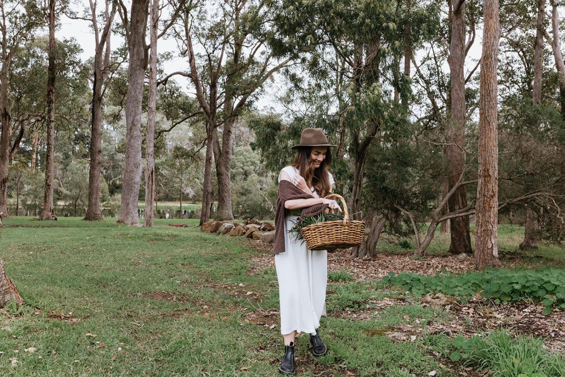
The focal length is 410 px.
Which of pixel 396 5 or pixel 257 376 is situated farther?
pixel 396 5

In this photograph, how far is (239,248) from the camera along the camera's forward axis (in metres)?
12.4

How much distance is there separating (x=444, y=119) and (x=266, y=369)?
11258 mm

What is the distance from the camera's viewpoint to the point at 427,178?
38.1 ft

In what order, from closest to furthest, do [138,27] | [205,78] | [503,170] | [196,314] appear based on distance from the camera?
[196,314]
[503,170]
[138,27]
[205,78]

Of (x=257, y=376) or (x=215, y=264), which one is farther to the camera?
(x=215, y=264)

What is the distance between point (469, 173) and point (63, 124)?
85.4 feet

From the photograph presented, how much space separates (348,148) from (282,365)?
8.82 m

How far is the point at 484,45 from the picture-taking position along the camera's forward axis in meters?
7.91

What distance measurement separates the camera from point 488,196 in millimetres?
7871

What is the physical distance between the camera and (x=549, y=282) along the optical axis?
5.49 m

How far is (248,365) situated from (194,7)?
20437 mm

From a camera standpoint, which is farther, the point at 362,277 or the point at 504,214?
the point at 504,214

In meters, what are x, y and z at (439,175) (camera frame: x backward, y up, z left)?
(-11.58, 0.38, -4.43)

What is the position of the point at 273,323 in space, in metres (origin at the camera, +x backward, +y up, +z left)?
(-5.01, -1.66, 0.11)

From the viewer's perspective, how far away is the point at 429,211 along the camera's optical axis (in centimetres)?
1204

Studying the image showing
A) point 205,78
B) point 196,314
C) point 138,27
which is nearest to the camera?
point 196,314

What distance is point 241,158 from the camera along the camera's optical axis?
42500 millimetres

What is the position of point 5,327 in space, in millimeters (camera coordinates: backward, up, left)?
(-4188, -1416, 2835)

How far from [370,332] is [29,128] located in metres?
33.7

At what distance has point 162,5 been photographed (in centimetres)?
2041

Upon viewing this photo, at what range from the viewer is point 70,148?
150 feet

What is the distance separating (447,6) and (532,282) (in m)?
17.9
